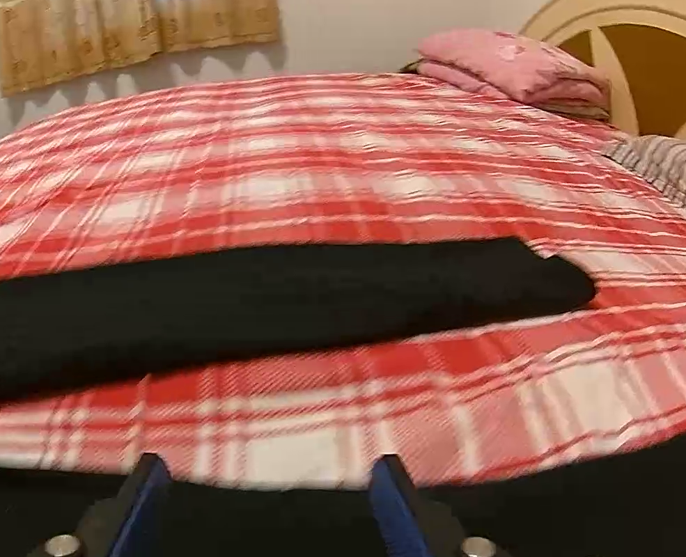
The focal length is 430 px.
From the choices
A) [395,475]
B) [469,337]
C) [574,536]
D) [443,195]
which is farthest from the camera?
[443,195]

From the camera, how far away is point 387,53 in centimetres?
201.9

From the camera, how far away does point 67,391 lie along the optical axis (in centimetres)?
20.3

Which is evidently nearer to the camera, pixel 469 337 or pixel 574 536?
pixel 574 536

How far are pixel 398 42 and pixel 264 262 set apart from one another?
6.937 ft

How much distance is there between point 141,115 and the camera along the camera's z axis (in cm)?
84.8

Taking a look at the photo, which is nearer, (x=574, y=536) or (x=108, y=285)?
(x=574, y=536)

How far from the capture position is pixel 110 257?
1.109 feet

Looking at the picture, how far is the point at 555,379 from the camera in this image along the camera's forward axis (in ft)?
0.677

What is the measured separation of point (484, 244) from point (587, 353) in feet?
0.509

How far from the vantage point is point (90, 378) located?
20.9 centimetres

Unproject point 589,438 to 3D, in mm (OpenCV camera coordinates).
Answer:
(124, 69, 172)

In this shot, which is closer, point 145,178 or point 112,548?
point 112,548

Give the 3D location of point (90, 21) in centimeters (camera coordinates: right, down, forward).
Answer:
(-113.6, -135.2, 156.2)

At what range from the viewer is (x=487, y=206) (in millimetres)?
436

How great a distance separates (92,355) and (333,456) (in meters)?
0.151

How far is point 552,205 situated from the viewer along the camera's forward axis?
1.509 feet

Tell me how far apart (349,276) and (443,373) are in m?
0.105

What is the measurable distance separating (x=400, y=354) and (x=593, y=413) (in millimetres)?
115

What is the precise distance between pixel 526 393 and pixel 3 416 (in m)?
0.296

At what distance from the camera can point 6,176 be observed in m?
0.585

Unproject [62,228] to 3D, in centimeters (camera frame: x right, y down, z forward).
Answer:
(-30.0, -6.7, 39.2)

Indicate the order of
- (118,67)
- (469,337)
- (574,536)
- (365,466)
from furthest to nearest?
1. (118,67)
2. (469,337)
3. (365,466)
4. (574,536)
